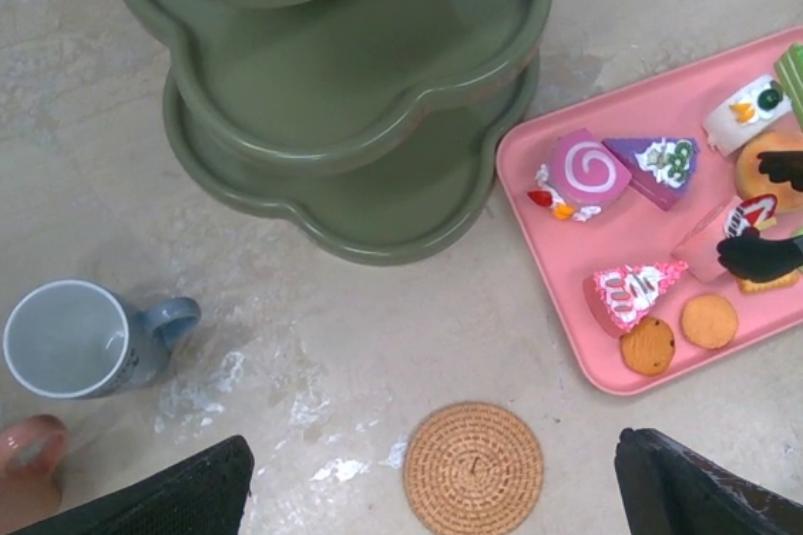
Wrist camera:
If this image loads line by line from the bottom up, which of the purple pastry or the grey-blue cup appears on screen first? Answer in JSON. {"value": "the grey-blue cup"}
Someone sharing the camera's viewpoint is told to glance toward the grey-blue cup. With 12 o'clock straight ahead, should they glance nearer 3 o'clock or 9 o'clock? Answer in JSON. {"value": "9 o'clock"}
Suppose the image is cut in two down the middle and only the left piece is saved. Is the purple pastry in the saved piece? Answer in JSON. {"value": "no"}
From the camera's view, which of the two is not the rightmost: the grey-blue cup or the purple pastry? Answer in JSON. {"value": "the grey-blue cup"}
